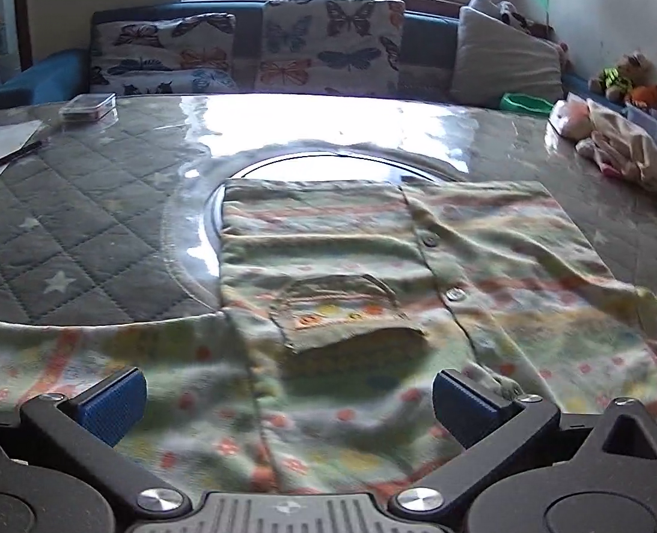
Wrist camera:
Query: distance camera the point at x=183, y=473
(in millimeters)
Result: The point at x=183, y=473 sits about 175 millimeters away.
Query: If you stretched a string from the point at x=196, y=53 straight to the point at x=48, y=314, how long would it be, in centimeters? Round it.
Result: Around 169 centimeters.
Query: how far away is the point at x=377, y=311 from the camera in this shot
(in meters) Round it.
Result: The point at x=377, y=311 sits about 0.28 meters away.
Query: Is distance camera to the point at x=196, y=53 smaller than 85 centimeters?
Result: Nope
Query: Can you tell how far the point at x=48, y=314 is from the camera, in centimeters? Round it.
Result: 25 centimeters from the camera.
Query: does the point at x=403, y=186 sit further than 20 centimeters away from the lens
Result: Yep
